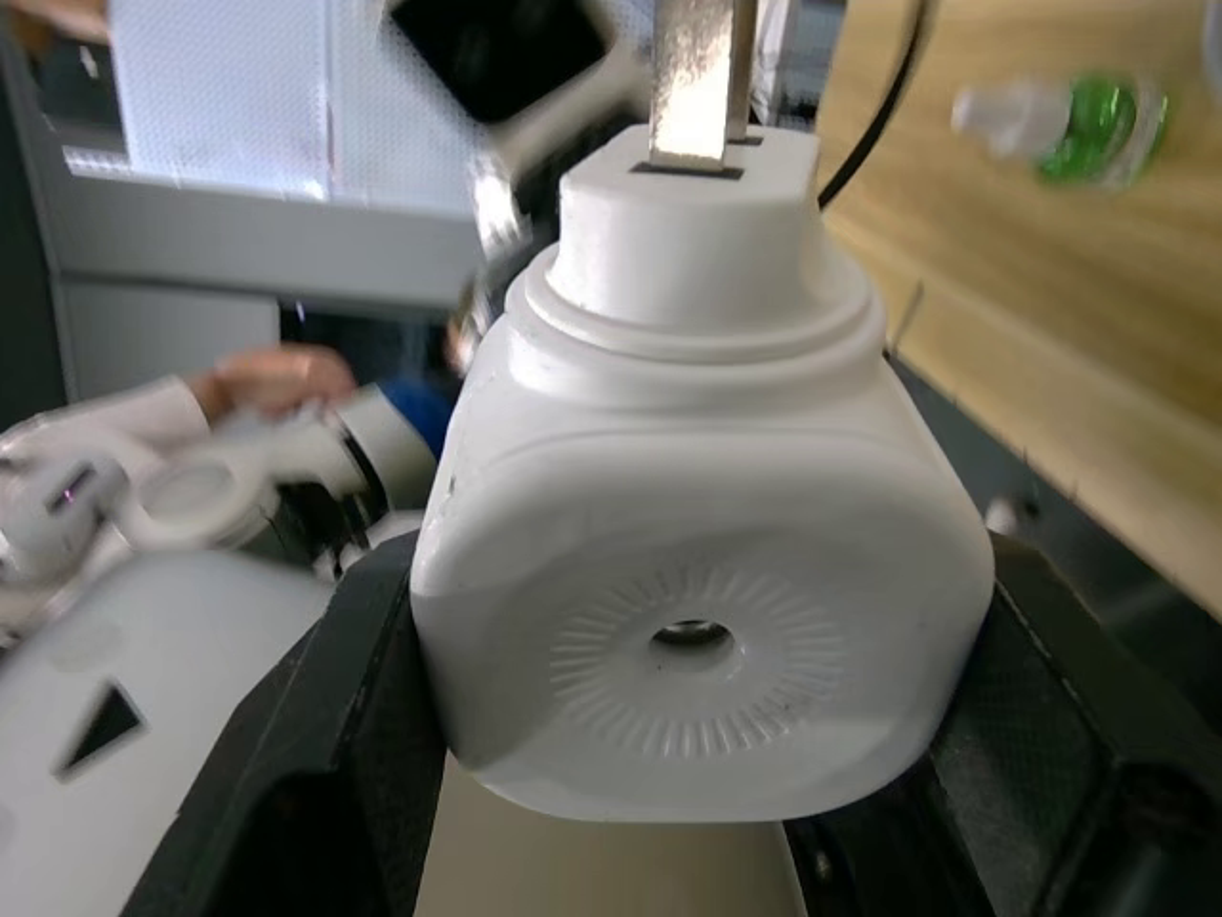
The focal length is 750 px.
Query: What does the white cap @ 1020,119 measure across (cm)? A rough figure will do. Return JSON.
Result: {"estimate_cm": 3}
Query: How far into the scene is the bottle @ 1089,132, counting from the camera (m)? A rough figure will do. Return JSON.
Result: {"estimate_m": 0.30}
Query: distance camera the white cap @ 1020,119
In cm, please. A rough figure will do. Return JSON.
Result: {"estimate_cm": 30}
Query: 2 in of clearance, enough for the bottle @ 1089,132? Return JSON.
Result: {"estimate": true}
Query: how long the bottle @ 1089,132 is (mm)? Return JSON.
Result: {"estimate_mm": 82}
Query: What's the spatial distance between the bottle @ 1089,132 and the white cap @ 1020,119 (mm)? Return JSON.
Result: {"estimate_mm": 29}
